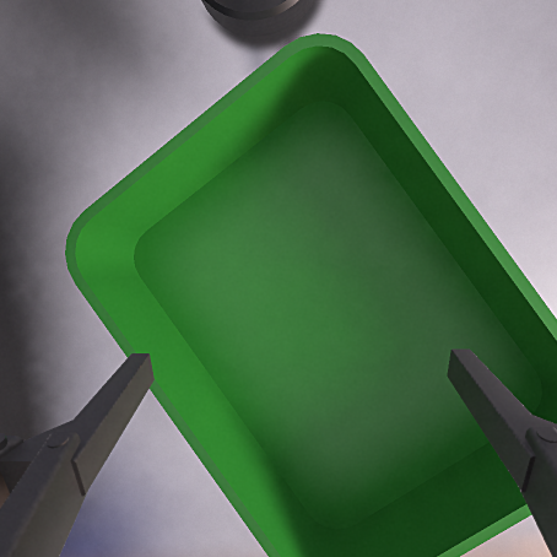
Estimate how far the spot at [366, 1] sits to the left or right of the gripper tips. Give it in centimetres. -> right: 4.5
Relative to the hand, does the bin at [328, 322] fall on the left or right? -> right
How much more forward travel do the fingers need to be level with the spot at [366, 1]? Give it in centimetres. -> 19.4
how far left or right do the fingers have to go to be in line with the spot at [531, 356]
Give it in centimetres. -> right: 14.8
